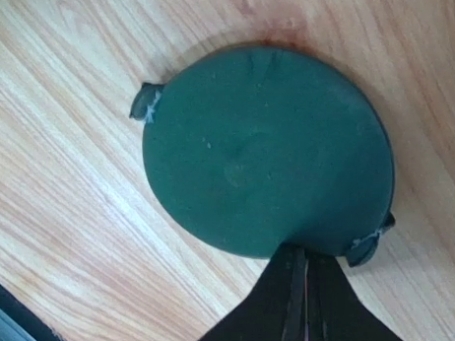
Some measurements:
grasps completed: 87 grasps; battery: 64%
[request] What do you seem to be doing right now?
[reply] I seem to be reaching for or gripping something round and flat on a wooden surface.
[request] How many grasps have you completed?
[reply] I have completed 87 grasps.
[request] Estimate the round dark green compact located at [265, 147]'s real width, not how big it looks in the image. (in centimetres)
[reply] 5.3
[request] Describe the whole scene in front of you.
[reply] A round, dark green, flat object with a small tab on each of two opposite sides lies on a light surface with wood grain. My dark gripper comes in from the bottom and meets the object's edge. Part of something blue and dark shows in the bottom left corner.
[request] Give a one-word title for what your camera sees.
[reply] Disc
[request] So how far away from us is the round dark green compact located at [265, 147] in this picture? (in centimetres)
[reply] 12.9
